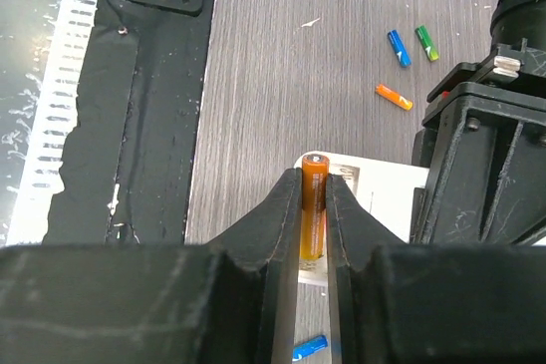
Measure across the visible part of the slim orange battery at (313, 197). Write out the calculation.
Actual size ≈ 4.0 cm
Edge pixels: (312, 263), (315, 155)
Apparent size = √((315 − 312)² + (263 − 155)²) = 108 px
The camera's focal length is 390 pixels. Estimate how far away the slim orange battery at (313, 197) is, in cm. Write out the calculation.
Distance = focal length × actual size ÷ apparent size = 390 × 4.0 ÷ 108 = 14.4 cm
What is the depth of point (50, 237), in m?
0.30
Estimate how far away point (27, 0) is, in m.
0.33
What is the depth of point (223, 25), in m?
0.38
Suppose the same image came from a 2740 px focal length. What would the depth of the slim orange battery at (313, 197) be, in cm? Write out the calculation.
Distance = focal length × actual size ÷ apparent size = 2740 × 4.0 ÷ 108 = 101.5 cm
